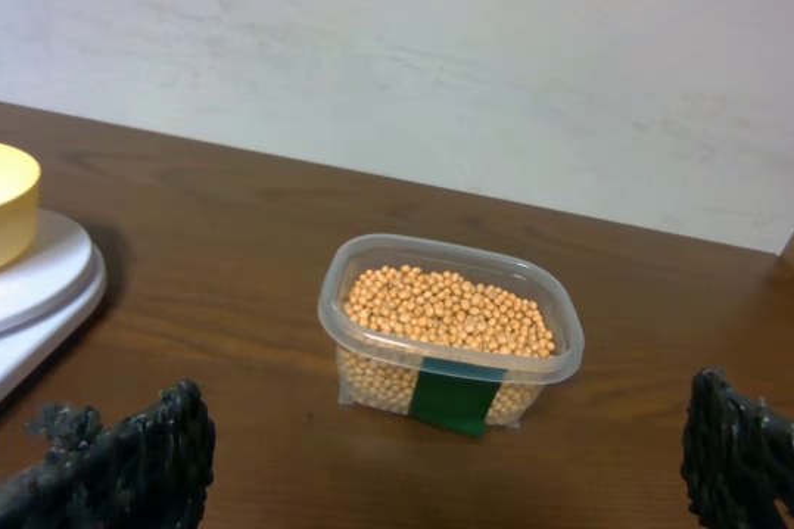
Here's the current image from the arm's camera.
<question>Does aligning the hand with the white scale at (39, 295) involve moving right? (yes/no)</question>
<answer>no</answer>
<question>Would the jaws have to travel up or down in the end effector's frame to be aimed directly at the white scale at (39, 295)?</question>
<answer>The gripper should go down.</answer>
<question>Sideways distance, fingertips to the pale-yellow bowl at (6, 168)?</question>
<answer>Just about 27.8 cm left.</answer>
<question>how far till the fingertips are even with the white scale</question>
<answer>16.7 cm along the approach axis.</answer>
